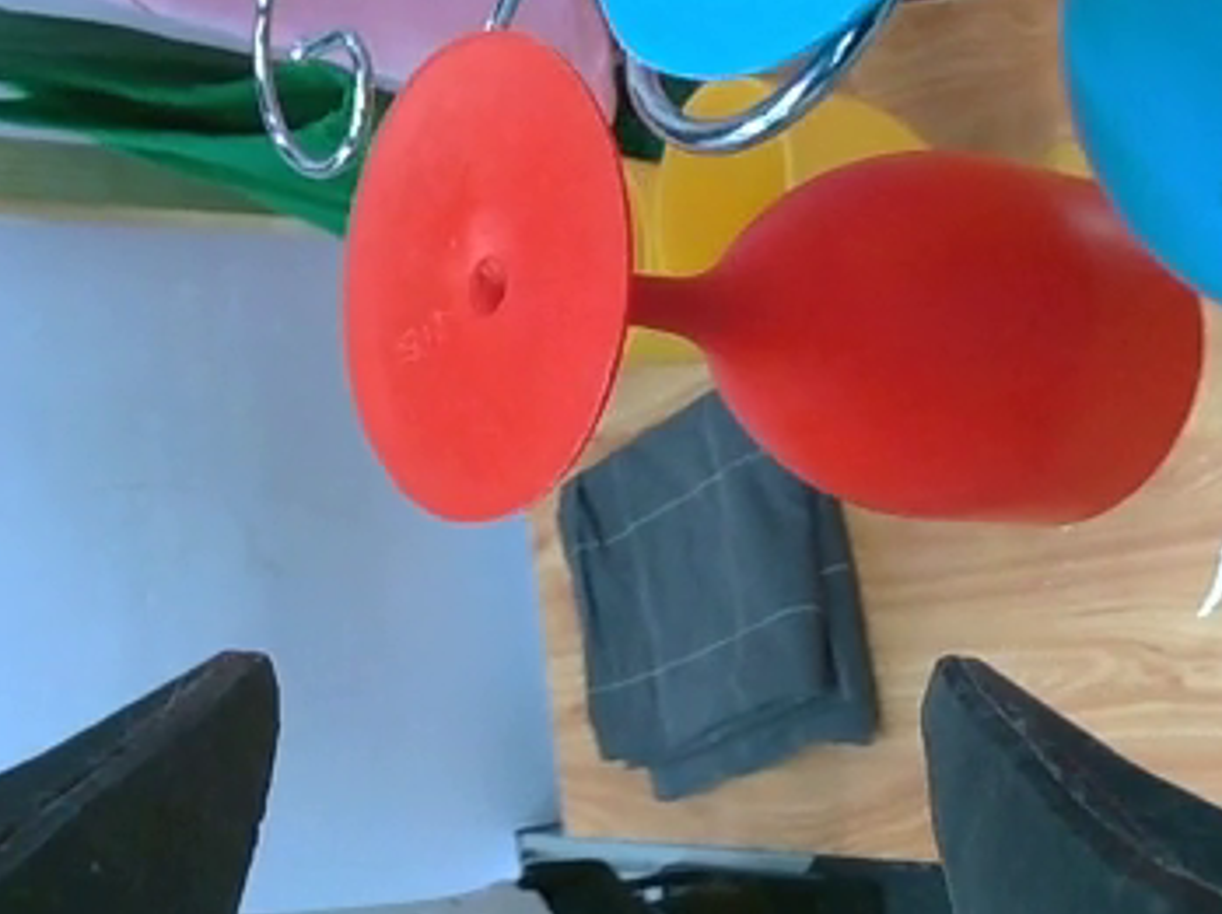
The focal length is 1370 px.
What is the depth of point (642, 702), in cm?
80.2
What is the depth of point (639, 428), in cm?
83.3
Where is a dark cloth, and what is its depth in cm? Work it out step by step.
Pixel: (716, 590)
Opposite edges: (682, 416), (744, 771)
Size in pixels = √((744 − 682)² + (771 − 416)²) = 360 px
Actual size ≈ 19.7 cm
Depth = focal length × actual size / size in pixels = 1370 × 19.7 / 360 = 75.0 cm
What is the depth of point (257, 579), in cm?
93.8
